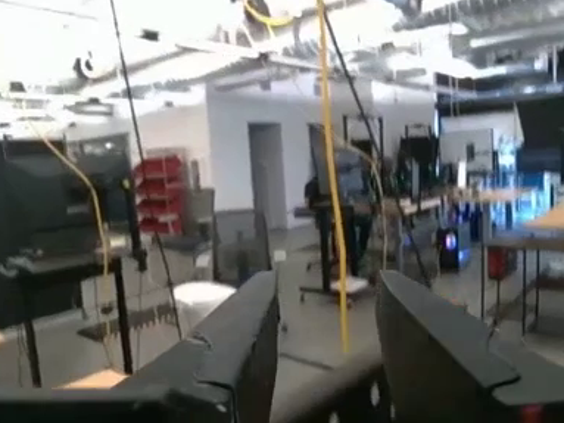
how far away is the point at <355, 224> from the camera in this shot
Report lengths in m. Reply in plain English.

Maybe 5.05 m.

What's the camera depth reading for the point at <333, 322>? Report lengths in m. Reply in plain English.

It's roughly 4.17 m from the lens.

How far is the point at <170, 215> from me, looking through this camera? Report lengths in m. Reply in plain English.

The point at <170, 215> sits about 4.90 m away.

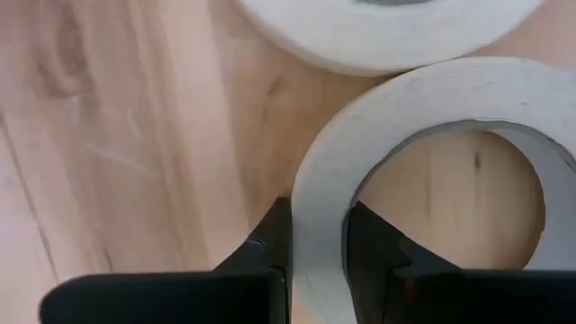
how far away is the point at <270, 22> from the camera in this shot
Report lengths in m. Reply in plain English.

Maybe 0.08 m.

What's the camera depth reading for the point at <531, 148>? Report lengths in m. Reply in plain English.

It's roughly 0.09 m from the lens.

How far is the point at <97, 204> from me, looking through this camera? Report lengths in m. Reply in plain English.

The point at <97, 204> sits about 0.10 m away.

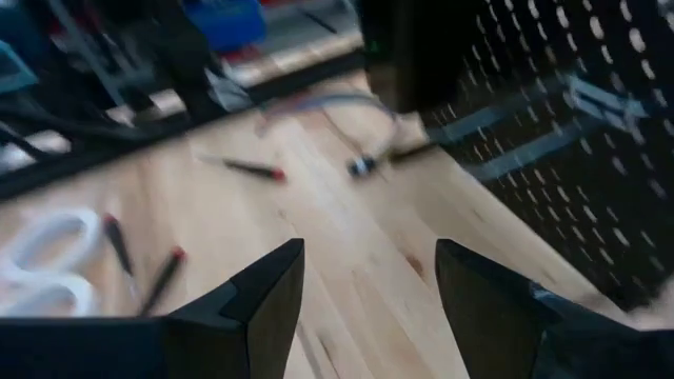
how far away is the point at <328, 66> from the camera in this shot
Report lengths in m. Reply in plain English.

Maybe 0.67 m.

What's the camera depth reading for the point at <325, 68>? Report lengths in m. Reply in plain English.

It's roughly 0.66 m from the lens.

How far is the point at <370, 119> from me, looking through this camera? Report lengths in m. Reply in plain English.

The point at <370, 119> sits about 0.55 m away.

